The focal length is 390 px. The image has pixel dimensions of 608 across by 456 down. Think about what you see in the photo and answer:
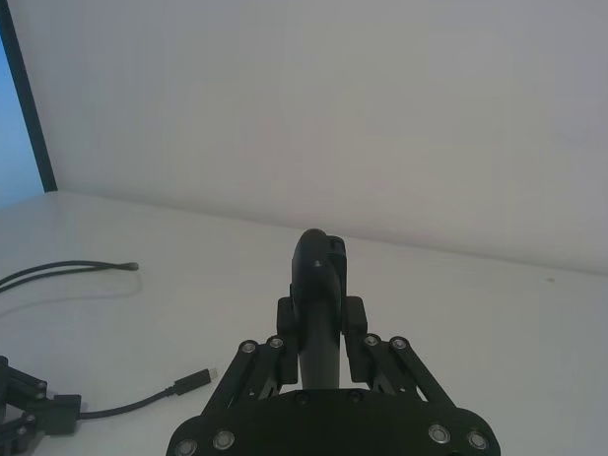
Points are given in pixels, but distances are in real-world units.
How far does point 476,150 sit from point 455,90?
0.092m

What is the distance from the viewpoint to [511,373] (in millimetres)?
391

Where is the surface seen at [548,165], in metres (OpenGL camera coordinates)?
(0.345, 0.088, -0.541)

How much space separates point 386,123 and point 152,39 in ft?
1.352

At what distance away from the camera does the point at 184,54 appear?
0.633 meters

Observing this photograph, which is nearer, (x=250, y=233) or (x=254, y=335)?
(x=254, y=335)

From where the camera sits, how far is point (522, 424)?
33.9cm

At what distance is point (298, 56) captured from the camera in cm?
57.9

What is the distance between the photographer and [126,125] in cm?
73.3

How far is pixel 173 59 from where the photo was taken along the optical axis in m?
0.642

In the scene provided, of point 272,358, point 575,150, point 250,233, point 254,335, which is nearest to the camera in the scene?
point 272,358

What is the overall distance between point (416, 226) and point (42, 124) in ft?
2.538

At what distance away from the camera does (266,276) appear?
0.537 metres

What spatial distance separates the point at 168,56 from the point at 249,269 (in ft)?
1.275

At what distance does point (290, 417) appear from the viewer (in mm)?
108

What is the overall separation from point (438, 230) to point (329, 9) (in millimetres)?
375

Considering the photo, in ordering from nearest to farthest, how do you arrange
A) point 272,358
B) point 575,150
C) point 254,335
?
point 272,358
point 254,335
point 575,150

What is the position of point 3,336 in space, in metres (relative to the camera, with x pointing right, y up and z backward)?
(-0.322, -0.116, -0.411)

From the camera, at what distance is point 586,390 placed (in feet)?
1.236

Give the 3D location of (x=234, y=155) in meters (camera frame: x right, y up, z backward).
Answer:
(-0.124, 0.130, -0.688)

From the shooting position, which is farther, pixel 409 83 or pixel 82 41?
pixel 82 41

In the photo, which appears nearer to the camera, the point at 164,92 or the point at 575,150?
the point at 575,150

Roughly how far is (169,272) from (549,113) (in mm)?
557
